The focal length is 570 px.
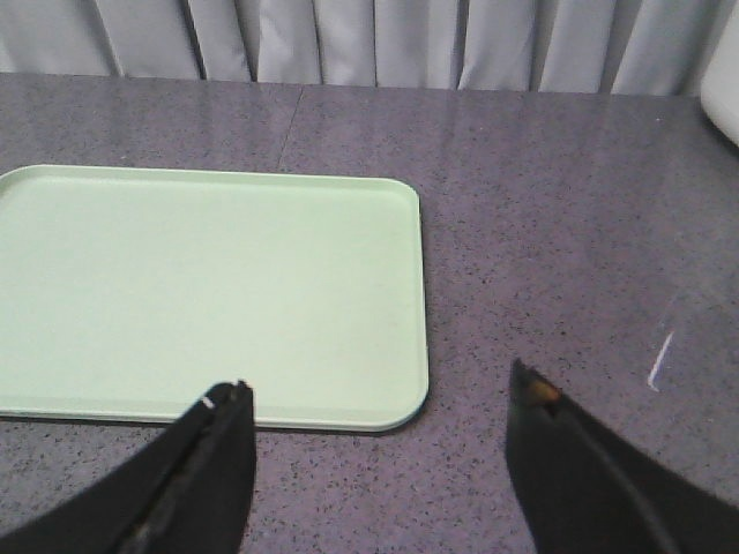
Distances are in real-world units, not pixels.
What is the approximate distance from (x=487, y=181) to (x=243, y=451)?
0.470 meters

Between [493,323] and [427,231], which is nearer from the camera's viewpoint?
[493,323]

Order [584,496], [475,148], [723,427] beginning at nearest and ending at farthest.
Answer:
[584,496] → [723,427] → [475,148]

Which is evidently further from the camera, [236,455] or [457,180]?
[457,180]

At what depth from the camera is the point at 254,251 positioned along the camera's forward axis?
0.452 metres

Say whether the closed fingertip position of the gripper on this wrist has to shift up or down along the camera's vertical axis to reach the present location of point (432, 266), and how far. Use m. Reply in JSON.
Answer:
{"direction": "up", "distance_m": 0.030}

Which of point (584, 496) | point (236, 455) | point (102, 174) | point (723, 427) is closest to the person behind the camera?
point (584, 496)

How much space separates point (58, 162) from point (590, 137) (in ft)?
1.777

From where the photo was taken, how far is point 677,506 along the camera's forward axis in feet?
0.223

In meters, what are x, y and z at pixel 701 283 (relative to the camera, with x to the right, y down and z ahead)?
(0.255, 0.015, 0.435)

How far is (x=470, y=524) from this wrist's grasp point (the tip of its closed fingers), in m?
0.208

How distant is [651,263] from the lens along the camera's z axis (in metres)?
0.451

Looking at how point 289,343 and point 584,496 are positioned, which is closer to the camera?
point 584,496

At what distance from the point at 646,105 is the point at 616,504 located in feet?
2.309

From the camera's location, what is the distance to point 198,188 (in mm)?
518

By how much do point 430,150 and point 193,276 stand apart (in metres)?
0.282

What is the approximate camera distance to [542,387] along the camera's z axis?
10.4 cm

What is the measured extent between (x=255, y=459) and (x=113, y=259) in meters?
0.369

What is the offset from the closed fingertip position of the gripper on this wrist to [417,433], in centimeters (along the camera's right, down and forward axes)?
(2.7, 6.7, 21.5)

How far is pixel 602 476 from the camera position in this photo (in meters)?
0.076

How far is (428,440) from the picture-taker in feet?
1.076

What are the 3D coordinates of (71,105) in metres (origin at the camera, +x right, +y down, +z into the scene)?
(-0.333, -0.179, 0.649)

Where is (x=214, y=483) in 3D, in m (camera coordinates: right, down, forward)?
(-0.024, 0.035, 0.092)

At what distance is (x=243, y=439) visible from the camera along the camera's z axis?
107 mm

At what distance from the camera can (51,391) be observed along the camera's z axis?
0.347 metres

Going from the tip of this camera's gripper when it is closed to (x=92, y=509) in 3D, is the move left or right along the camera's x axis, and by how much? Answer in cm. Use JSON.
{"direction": "left", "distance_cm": 3.7}

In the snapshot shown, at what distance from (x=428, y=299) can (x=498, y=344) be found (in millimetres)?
61
